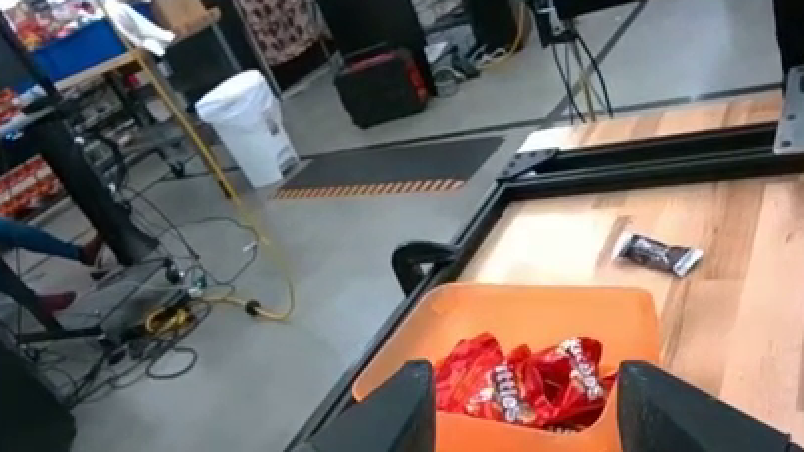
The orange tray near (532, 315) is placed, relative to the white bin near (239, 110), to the right in this shot.
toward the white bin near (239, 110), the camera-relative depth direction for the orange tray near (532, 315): farther
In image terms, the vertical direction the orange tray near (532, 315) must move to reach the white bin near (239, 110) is up.
